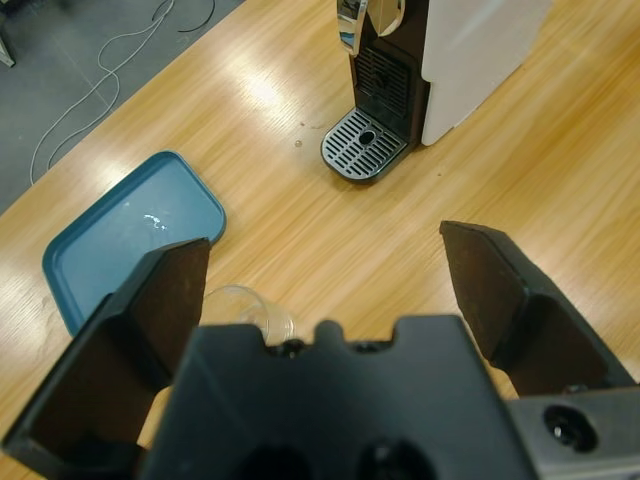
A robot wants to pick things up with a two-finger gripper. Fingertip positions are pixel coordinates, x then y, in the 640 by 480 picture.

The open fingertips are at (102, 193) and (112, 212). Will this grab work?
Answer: Yes

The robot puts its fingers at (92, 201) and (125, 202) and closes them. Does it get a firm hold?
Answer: Yes

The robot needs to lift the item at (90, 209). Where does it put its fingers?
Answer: [[120, 176], [134, 197]]

